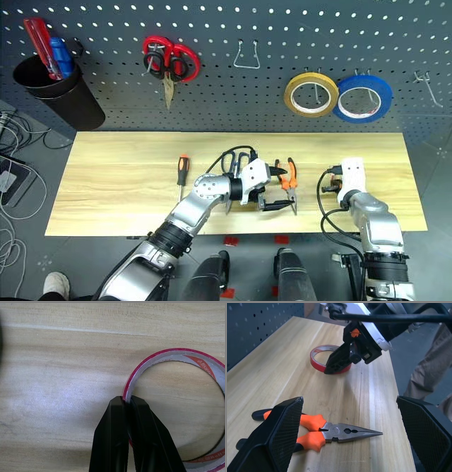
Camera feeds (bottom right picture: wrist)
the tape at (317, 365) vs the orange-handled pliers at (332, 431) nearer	The orange-handled pliers
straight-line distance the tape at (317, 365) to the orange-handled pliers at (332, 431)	14 centimetres
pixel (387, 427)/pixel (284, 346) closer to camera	Pixel (387, 427)
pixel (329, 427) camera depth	17 centimetres
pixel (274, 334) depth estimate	33 centimetres
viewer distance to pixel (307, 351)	30 centimetres
